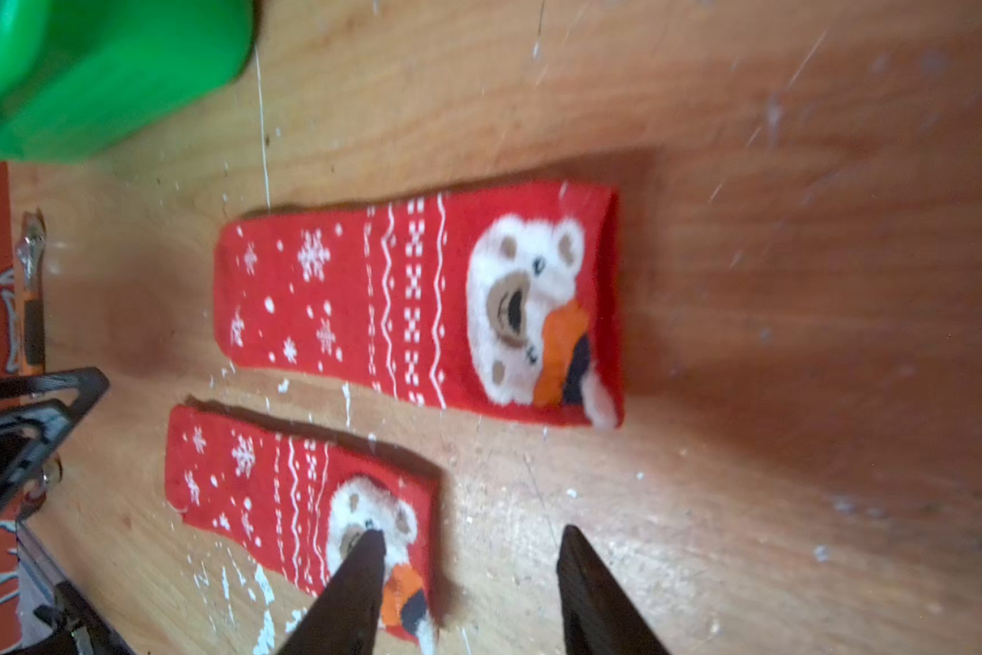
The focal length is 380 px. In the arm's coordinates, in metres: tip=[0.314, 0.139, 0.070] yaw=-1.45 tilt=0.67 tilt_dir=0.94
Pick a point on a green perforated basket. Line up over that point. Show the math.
Green perforated basket: at (71, 72)
Spot straight below the gripper: (553, 471)
Offset right in the image ≈ -0.208 m
Offset up in the image ≈ 0.161 m
Image right, in the arm's axes = (cos(yaw), sin(yaw)) = (cos(-1.45), sin(-1.45)) = (0.121, -0.993)
Image up, in the arm's axes = (-sin(yaw), cos(yaw)) = (0.993, 0.121)
Move = offset right · image right + offset up · image up = -0.208 · (0.121, -0.993) + 0.161 · (0.993, 0.121) = (0.135, 0.226) m
Goal = tip + move = (0.314, 0.139) + (0.135, 0.226) = (0.449, 0.365) m
Length of the move = √(0.135² + 0.226²) = 0.263 m
Already lined up (within 0.02 m)? 0.263 ≥ 0.02, so no
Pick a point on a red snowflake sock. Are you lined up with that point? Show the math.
Red snowflake sock: at (448, 298)
Spot straight below the gripper: (553, 471)
Offset right in the image ≈ -0.042 m
Offset up in the image ≈ 0.061 m
Image right, in the arm's axes = (cos(yaw), sin(yaw)) = (cos(-1.45), sin(-1.45)) = (0.121, -0.993)
Image up, in the arm's axes = (-sin(yaw), cos(yaw)) = (0.993, 0.121)
Move = offset right · image right + offset up · image up = -0.042 · (0.121, -0.993) + 0.061 · (0.993, 0.121) = (0.055, 0.049) m
Goal = tip + move = (0.314, 0.139) + (0.055, 0.049) = (0.369, 0.188) m
Length of the move = √(0.055² + 0.049²) = 0.074 m
Lined up (within 0.02 m)? 0.074 ≥ 0.02, so no
